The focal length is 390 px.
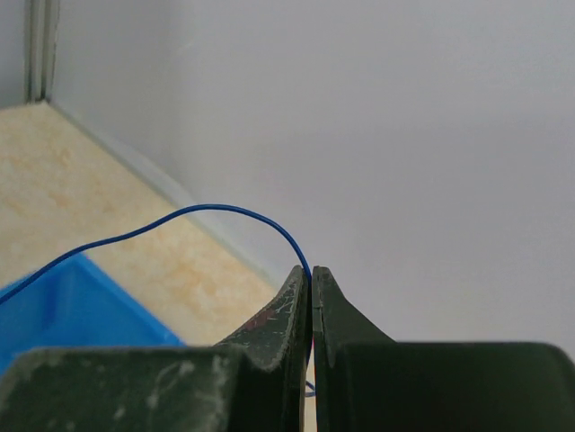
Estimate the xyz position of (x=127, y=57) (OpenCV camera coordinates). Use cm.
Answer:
(-26.1, -26.0, 66.2)

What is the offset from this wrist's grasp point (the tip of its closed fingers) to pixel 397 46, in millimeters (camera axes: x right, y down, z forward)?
(124, -227, 311)

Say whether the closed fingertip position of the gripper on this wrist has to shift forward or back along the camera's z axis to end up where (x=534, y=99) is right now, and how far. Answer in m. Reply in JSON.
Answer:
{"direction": "forward", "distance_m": 0.262}

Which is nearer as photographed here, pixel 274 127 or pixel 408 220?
pixel 408 220

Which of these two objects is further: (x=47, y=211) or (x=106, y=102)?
(x=106, y=102)

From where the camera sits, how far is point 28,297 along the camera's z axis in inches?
16.16

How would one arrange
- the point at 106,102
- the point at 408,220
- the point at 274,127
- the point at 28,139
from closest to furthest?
the point at 408,220 < the point at 274,127 < the point at 28,139 < the point at 106,102

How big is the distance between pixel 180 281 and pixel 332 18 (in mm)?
427

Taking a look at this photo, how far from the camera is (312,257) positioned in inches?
25.72

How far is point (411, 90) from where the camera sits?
0.471 meters

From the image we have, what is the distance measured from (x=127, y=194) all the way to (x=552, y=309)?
675mm

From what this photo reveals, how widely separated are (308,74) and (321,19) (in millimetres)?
69

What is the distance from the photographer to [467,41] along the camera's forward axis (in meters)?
0.421

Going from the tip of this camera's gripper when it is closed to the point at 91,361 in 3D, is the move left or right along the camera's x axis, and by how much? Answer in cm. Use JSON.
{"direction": "left", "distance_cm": 2.7}

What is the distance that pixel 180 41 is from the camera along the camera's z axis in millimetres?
602

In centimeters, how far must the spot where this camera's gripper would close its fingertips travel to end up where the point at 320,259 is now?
50.2

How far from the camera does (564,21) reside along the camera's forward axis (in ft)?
1.217

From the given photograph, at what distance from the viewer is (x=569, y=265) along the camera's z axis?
46.0 cm

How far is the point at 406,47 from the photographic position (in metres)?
0.455

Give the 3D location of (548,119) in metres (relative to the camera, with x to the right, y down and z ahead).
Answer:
(0.295, -0.110, 0.411)

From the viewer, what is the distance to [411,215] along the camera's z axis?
536mm

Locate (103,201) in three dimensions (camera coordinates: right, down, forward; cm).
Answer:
(-29.2, -2.3, 64.9)

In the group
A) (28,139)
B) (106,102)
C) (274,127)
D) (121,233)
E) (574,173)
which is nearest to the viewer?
(574,173)

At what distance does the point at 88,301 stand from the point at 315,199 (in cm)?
32.8

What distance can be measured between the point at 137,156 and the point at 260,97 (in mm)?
294

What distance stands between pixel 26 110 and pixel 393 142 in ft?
2.084
